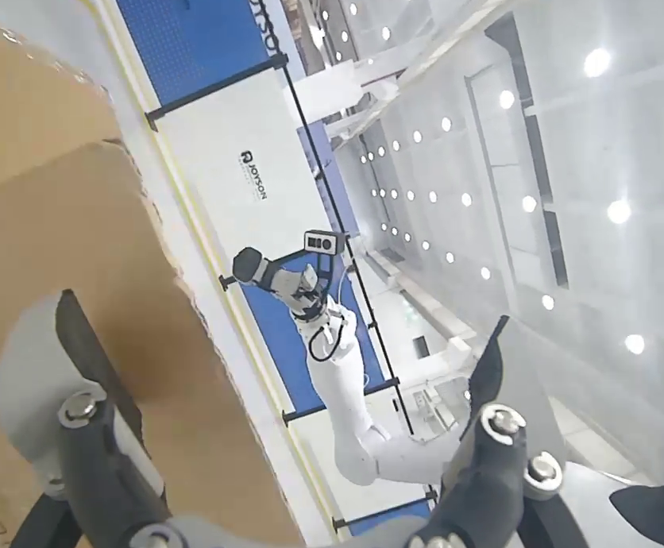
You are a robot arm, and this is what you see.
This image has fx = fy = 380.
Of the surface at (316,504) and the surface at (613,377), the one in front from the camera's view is the surface at (316,504).
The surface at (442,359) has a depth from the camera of 6.3 m.
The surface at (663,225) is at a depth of 4.1 m.
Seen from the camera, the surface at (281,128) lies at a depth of 3.0 m.
